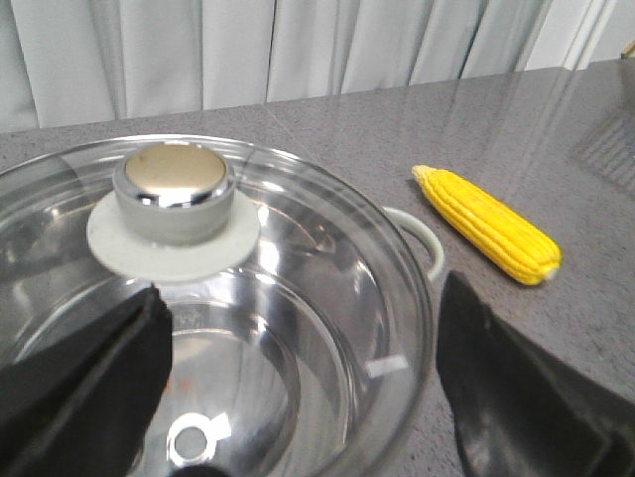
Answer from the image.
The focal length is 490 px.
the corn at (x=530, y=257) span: 7.3 in
